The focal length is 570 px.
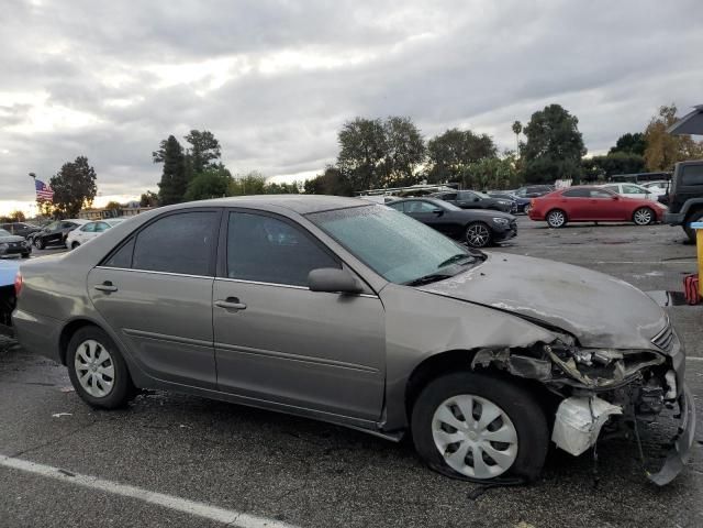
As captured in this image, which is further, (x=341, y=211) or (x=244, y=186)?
(x=244, y=186)

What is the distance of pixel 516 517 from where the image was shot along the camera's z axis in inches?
105

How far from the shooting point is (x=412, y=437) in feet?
10.2

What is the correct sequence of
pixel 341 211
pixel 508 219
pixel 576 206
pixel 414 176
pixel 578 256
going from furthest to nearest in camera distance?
1. pixel 414 176
2. pixel 576 206
3. pixel 508 219
4. pixel 578 256
5. pixel 341 211

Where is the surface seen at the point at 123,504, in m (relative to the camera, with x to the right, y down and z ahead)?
(-1.20, 1.27, 3.00)

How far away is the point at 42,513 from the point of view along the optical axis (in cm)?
295

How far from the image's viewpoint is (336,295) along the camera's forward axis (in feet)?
10.5

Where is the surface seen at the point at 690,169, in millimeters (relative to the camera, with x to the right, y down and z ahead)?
(7806, -2164, 13086)

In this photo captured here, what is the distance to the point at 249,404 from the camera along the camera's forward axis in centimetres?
357

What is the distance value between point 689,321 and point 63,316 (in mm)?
6047

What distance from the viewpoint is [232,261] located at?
3.65m

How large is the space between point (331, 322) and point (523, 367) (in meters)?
1.05

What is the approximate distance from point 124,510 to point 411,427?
155cm

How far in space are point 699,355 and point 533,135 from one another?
7502 cm

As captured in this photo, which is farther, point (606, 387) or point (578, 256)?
point (578, 256)

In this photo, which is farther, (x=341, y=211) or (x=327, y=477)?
(x=341, y=211)

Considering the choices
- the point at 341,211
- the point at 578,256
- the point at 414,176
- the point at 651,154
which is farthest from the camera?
the point at 414,176

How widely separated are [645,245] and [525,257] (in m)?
10.8

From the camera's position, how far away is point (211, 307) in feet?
11.7

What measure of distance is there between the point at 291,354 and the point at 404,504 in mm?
1022

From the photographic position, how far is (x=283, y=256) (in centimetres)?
351

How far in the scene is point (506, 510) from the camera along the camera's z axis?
2719 millimetres

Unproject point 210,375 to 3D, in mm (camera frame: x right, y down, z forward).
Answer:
(-912, 721, 3672)
